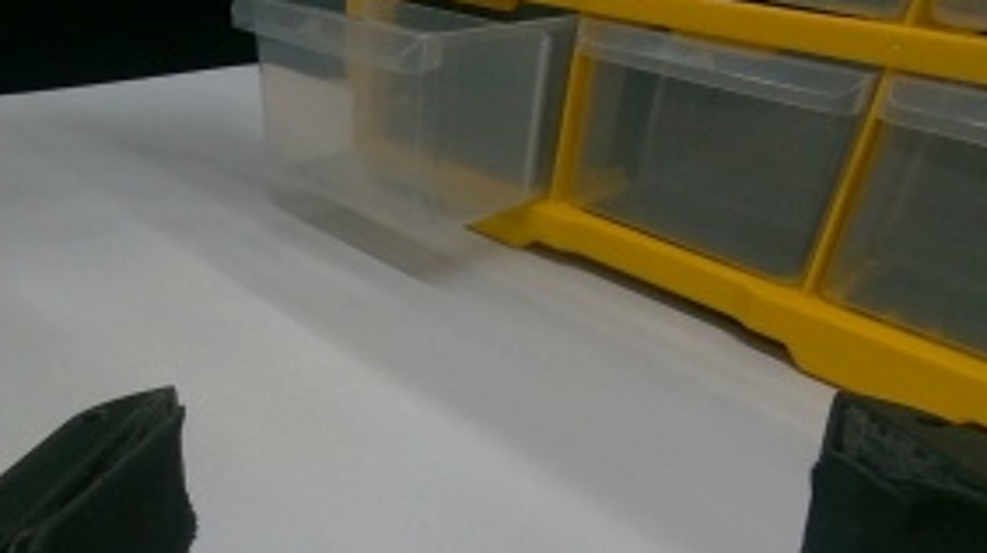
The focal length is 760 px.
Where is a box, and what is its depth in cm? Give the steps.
Location: (722, 124)
Edges: (585, 130), (837, 176)
Size in the image = √((837 - 585)² + (176 - 130)²) = 256 px
Actual size ≈ 10.4 cm
Depth = focal length · actual size / size in the image = 760 · 10.4 / 256 = 30.9 cm
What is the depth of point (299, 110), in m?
0.33
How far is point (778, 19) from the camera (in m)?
0.26
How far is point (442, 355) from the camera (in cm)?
28.6
